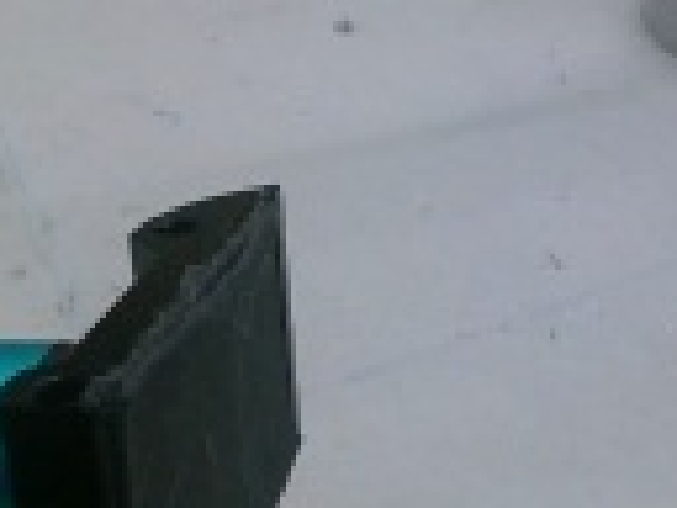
Query: Taking point (399, 367) as the reference, how far behind it is point (166, 87) in depth?
(1) 4.8 centimetres
(2) 7.0 centimetres
(3) 3.4 centimetres
Result: (2)
Query: Measure the straight-line distance from point (626, 161) to point (166, 87).
(1) 18.5 centimetres
(2) 10.8 centimetres
(3) 6.3 centimetres
Result: (2)
Query: For this image, is the camera closer to point (431, 7) or not, when compared with point (473, 134)?
(1) Yes
(2) No
Result: (2)
Query: What distance is point (626, 161) from the camera at?
(1) 16.2 centimetres
(2) 25.8 centimetres
Result: (2)
Query: How distant is point (399, 367) from point (457, 140)?
(1) 32.6 centimetres
(2) 7.4 centimetres
(3) 15.5 centimetres
Result: (2)
Query: Need the closer of point (637, 2) and point (457, 140) to the camera.
(1) point (457, 140)
(2) point (637, 2)
Result: (1)
